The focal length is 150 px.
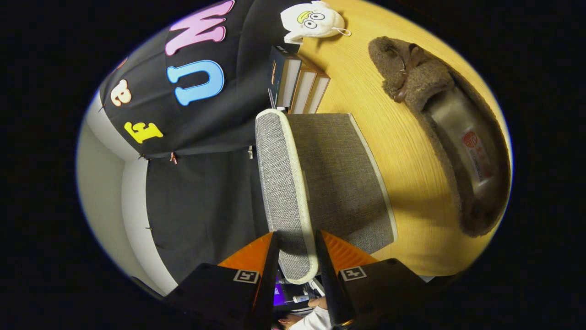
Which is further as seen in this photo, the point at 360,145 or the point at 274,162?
the point at 360,145

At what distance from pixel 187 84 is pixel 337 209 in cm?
93.3

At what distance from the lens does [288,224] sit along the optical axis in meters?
0.136

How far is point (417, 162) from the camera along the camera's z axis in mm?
151

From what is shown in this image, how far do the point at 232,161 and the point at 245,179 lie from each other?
20.4 centimetres

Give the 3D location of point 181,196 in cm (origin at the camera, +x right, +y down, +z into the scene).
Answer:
(-90.6, 23.3, 90.8)

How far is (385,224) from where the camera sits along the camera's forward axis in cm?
18.6

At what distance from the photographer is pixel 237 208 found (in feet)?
3.216

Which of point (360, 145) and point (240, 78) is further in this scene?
point (240, 78)

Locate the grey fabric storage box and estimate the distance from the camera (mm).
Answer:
(339,183), 194 mm

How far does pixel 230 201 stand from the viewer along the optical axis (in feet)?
3.238

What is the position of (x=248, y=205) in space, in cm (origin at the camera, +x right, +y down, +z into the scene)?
(-34.2, 27.8, 100.4)

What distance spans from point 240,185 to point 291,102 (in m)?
0.861

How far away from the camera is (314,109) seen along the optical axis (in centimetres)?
39.9

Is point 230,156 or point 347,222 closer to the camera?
point 347,222

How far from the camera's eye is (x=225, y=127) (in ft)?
3.050

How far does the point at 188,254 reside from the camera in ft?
2.460

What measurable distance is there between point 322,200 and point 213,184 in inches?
41.65

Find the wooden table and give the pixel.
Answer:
[403,192]

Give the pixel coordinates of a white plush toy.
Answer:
[311, 20]
